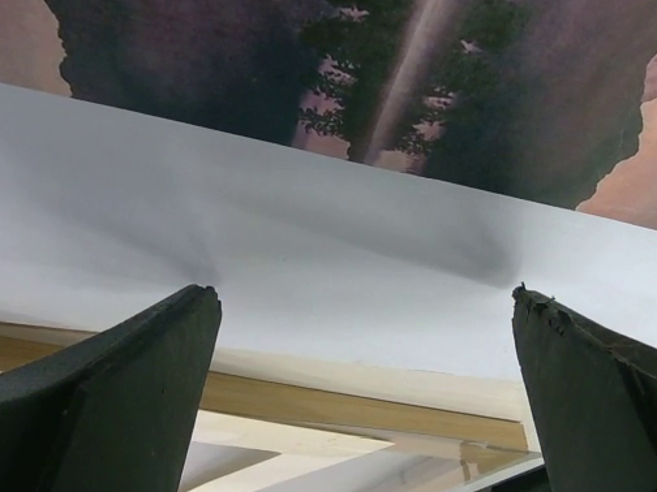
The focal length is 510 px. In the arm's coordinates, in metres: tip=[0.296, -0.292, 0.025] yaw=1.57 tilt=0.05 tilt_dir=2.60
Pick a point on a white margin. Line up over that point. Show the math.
White margin: at (348, 268)
Spot straight below the gripper: (363, 277)
Error right in the image ≈ -0.005 m
Error up in the image ≈ 0.005 m
Image right, in the arm's axes = (cos(yaw), sin(yaw)) = (cos(1.57), sin(1.57)) = (0.001, 1.000)
Image up, in the arm's axes = (-sin(yaw), cos(yaw)) = (-1.000, 0.001)
Move = error right * image right + error up * image up = -0.005 * (0.001, 1.000) + 0.005 * (-1.000, 0.001) = (-0.005, -0.005) m
Goal = tip + move = (0.296, -0.292) + (-0.005, -0.005) = (0.291, -0.297) m
Distance to move = sqrt((-0.005)^2 + (-0.005)^2) = 0.007 m
Lined up already (within 0.02 m)? 0.007 < 0.02, so yes
